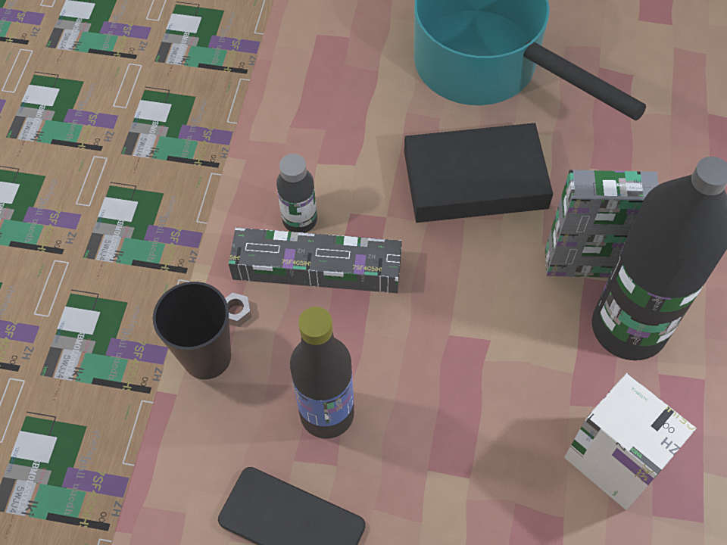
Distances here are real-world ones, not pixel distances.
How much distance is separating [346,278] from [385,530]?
0.939ft

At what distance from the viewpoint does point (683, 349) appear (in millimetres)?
1088

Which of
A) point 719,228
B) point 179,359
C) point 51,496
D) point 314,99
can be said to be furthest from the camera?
point 51,496

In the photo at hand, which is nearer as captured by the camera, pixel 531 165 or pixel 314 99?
pixel 531 165

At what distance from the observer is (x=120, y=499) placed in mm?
1727

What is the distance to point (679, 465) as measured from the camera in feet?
3.36

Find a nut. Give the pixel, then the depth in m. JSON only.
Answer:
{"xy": [241, 316], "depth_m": 1.095}

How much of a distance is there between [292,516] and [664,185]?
1.627ft

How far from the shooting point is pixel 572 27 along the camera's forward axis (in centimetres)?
131.8

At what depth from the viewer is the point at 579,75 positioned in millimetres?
1140

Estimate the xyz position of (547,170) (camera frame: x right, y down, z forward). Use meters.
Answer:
(0.222, -0.123, 1.164)

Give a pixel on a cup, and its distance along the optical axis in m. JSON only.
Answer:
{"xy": [195, 325], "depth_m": 1.077}

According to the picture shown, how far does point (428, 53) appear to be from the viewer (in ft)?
3.99

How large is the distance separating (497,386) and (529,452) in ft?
0.27

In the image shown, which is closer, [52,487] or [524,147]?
[524,147]

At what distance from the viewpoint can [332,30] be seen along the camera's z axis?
4.332ft

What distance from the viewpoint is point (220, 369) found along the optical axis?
1.06m

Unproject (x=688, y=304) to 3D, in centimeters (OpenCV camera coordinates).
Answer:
(33.0, 3.3, 97.6)

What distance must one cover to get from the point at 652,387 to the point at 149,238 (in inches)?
47.66
